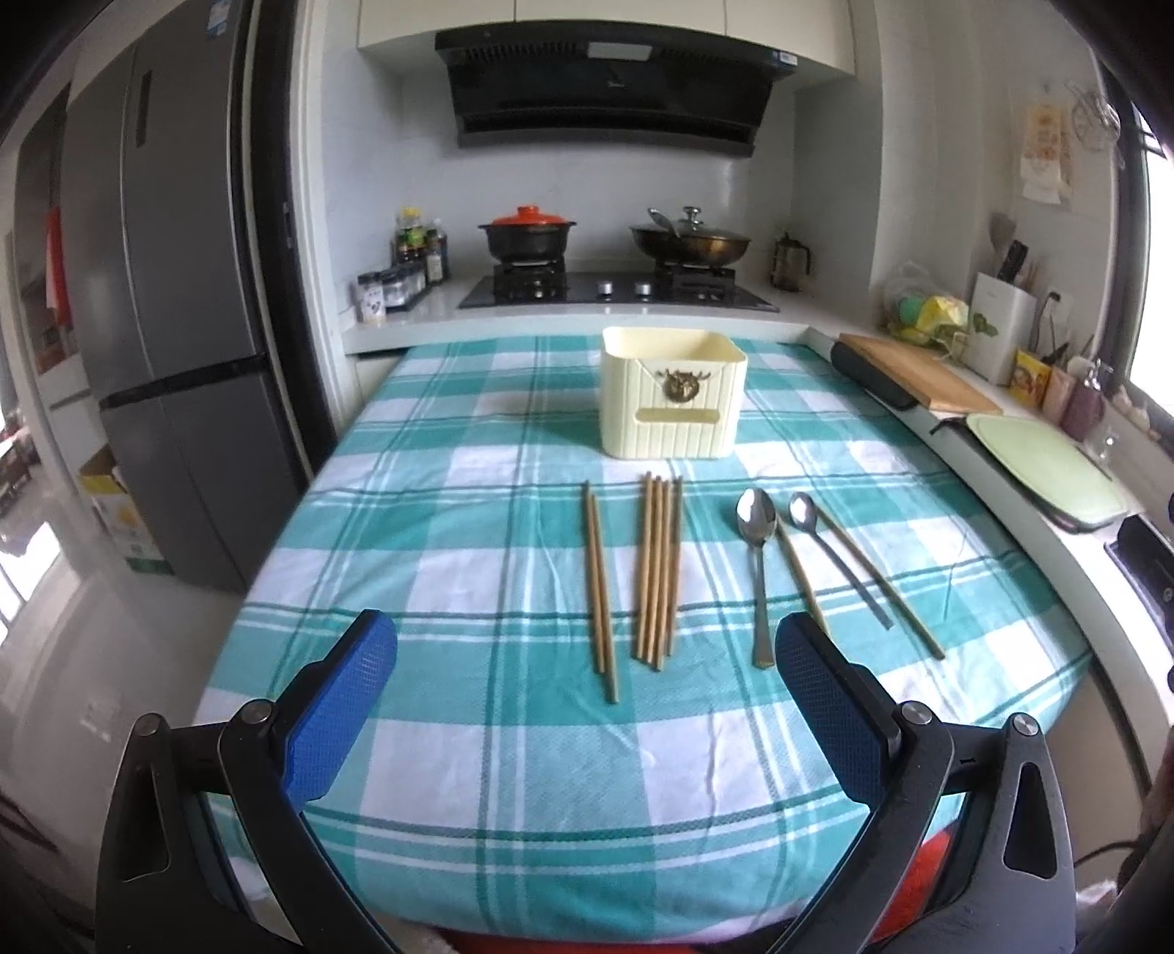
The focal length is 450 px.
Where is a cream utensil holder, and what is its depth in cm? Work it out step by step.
Location: (670, 385)
Opposite edges: (600, 392), (742, 395)
Span in the image = sqrt((742 - 600)**2 + (395 - 392)**2) = 142 px
Real span ~ 16.2 cm
Depth = focal length * real span / span in the image = 450 * 16.2 / 142 = 51.3 cm
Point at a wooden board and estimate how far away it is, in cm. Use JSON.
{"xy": [910, 365], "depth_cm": 66.0}
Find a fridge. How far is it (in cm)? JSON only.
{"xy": [234, 402], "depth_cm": 83.5}
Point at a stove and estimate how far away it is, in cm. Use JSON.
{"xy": [544, 282], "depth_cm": 103.3}
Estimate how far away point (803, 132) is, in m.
0.997
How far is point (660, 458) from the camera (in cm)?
53.3
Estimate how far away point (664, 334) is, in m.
0.565
